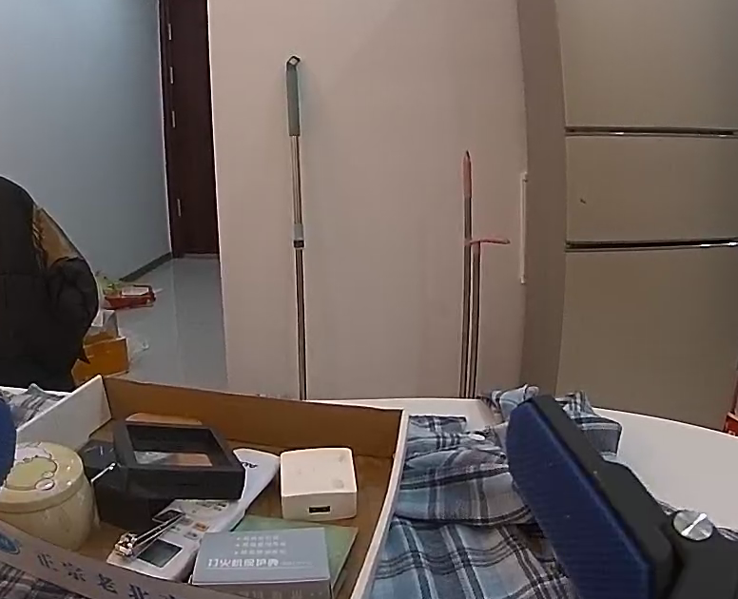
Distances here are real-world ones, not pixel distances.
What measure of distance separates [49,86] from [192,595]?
315.4 cm

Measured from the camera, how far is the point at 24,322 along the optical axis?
1.347m

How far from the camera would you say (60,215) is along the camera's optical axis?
2.850 meters

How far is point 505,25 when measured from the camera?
61.02 inches

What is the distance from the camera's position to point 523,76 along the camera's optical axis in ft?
5.154

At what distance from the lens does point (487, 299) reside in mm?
1755

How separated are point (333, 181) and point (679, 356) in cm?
108.4

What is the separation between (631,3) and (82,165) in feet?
9.867

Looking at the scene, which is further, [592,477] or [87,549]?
[87,549]

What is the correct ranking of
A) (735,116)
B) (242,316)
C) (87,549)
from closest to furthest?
(87,549)
(735,116)
(242,316)

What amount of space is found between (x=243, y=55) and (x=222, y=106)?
172 mm

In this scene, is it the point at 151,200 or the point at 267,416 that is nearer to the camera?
the point at 267,416

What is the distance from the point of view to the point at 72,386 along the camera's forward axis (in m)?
1.586

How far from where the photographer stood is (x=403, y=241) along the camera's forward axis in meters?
1.726

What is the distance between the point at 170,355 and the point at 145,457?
2331 mm

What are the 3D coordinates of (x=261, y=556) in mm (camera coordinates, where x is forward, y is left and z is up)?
(258, 46, -124)

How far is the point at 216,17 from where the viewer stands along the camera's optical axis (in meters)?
1.586

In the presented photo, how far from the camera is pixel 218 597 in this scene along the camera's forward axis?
0.223 metres

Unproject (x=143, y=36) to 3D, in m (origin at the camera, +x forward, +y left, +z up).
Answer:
(3.759, 1.623, 1.934)

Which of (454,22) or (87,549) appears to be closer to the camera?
(87,549)

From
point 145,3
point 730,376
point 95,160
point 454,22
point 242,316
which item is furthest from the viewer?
point 145,3

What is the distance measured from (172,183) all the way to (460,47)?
330.6cm

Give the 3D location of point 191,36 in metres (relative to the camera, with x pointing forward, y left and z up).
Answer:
(4.016, 1.320, 2.018)
